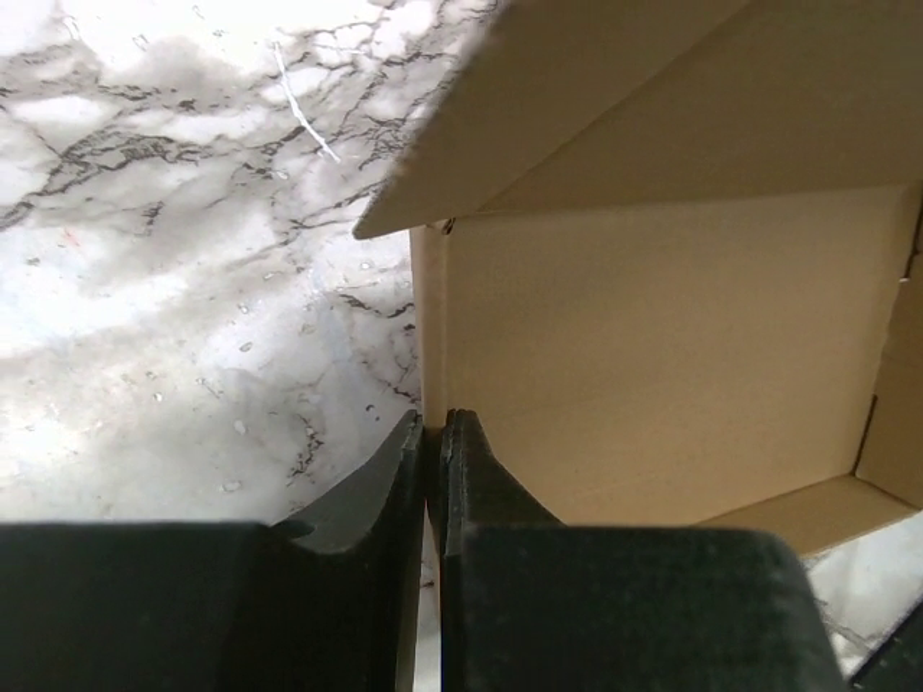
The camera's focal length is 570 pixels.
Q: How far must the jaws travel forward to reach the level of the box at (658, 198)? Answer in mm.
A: 59
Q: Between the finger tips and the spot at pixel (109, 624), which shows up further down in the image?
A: the spot at pixel (109, 624)
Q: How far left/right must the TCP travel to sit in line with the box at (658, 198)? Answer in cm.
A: 6.4 right
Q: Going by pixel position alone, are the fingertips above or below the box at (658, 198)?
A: below
